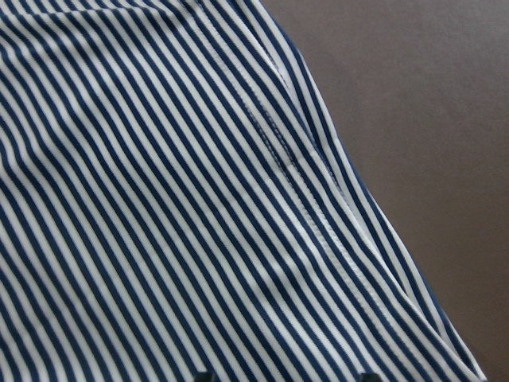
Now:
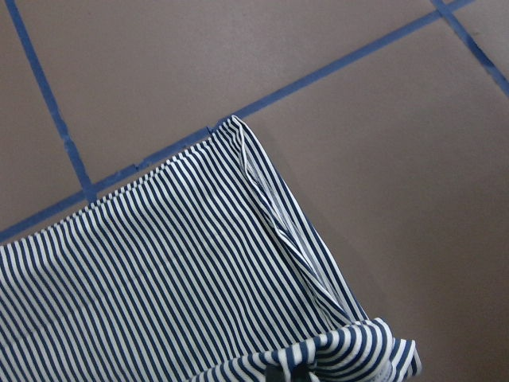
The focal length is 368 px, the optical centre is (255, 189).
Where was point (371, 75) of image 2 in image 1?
out of view
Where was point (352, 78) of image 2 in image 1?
out of view
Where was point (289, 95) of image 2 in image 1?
out of view
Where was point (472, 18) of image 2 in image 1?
out of view
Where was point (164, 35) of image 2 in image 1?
out of view
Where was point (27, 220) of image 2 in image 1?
out of view
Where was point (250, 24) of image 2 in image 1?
out of view
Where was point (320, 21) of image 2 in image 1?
out of view
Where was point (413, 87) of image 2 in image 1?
out of view
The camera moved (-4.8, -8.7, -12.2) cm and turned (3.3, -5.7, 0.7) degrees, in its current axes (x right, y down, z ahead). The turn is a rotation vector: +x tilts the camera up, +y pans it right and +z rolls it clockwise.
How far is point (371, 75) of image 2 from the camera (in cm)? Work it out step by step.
In image 1: out of view, so can't triangulate
Depth: about 35.5 cm
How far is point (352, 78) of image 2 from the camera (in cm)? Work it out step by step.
In image 1: out of view, so can't triangulate
Depth: about 35.5 cm
